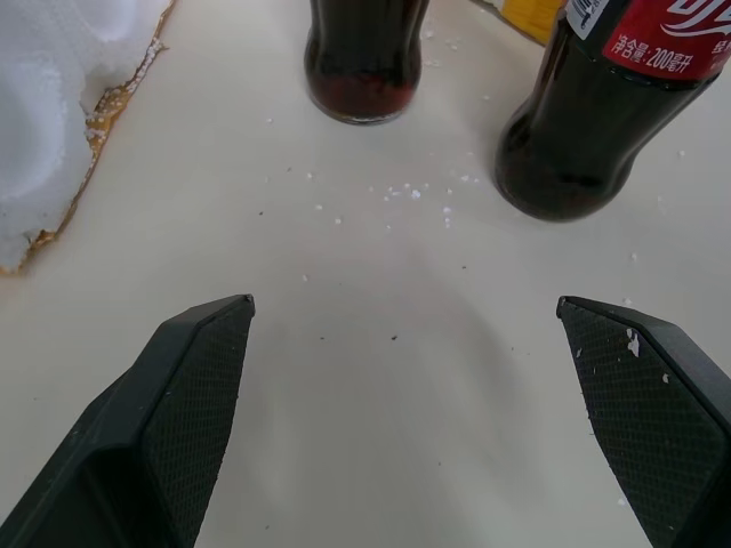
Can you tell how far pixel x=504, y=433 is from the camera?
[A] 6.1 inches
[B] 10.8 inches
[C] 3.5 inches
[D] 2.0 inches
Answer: [A]
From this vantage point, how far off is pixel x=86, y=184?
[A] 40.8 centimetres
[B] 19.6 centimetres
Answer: [B]
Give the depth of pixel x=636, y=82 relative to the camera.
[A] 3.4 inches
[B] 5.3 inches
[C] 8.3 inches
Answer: [B]
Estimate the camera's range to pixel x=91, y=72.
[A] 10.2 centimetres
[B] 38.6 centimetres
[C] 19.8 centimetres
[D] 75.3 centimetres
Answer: [C]
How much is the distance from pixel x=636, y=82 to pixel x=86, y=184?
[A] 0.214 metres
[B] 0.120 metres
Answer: [A]
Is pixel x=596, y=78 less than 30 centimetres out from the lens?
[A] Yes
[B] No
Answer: [A]
